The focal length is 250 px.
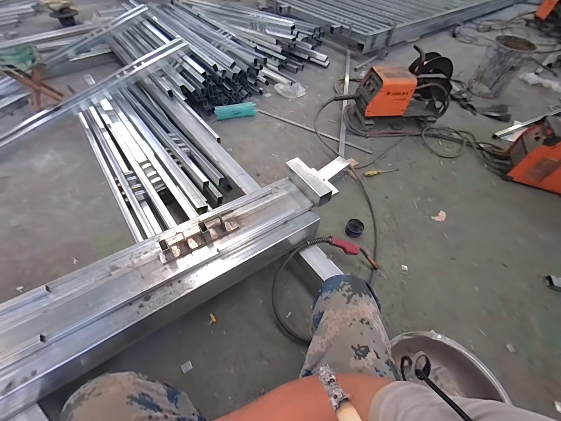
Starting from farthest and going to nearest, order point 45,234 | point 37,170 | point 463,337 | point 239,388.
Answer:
1. point 37,170
2. point 45,234
3. point 463,337
4. point 239,388

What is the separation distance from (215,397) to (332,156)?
3.957 ft

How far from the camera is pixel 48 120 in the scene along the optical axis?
143.0cm

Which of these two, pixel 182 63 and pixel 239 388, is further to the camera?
pixel 182 63

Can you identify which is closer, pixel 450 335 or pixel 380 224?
pixel 450 335

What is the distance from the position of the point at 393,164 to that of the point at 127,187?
4.552 feet

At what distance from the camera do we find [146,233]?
1020 millimetres

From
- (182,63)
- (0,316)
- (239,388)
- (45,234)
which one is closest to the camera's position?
(0,316)

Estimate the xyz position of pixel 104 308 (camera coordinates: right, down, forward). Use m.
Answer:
(-0.450, 0.251, 0.638)

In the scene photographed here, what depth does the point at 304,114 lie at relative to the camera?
1.72 meters

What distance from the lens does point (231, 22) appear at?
204.6 centimetres

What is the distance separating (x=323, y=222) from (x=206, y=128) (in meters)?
0.77

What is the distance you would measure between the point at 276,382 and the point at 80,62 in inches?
92.54

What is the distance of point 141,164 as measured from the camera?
3.768ft

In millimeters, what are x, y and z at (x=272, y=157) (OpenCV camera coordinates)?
(-47, -302, 1435)

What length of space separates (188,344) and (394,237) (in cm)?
94.1

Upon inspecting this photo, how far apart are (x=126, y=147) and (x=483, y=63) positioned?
245.4 cm

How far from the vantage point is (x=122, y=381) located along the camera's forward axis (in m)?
0.43

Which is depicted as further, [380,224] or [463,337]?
[380,224]

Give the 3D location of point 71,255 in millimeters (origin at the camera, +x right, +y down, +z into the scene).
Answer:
(-861, 185, 1029)

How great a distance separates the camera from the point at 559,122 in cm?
118.5

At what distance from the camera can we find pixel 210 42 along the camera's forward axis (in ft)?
5.66

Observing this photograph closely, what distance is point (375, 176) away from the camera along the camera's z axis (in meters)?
1.35
